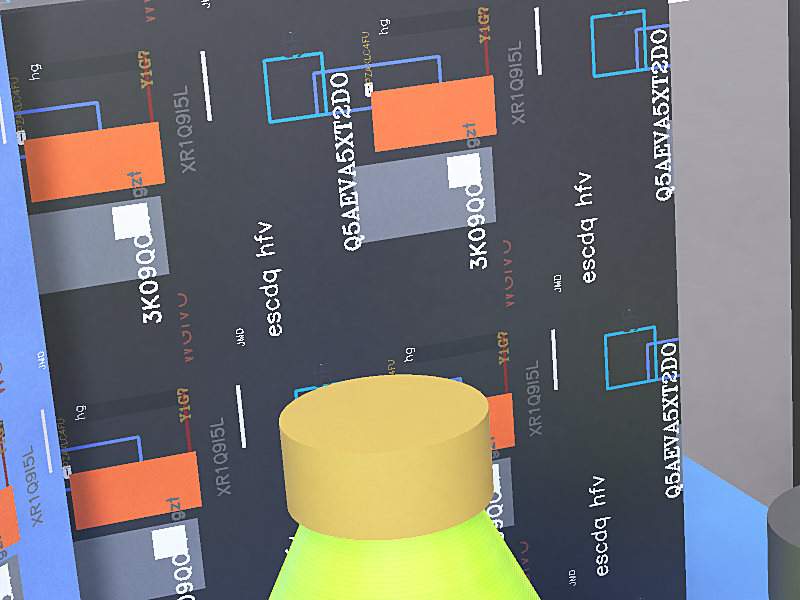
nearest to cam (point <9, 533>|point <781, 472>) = point <9, 533>
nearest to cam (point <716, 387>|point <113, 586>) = point <113, 586>
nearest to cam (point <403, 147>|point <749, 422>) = point <403, 147>
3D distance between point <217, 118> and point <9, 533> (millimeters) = 103
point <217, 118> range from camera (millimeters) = 444
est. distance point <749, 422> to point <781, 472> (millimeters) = 164
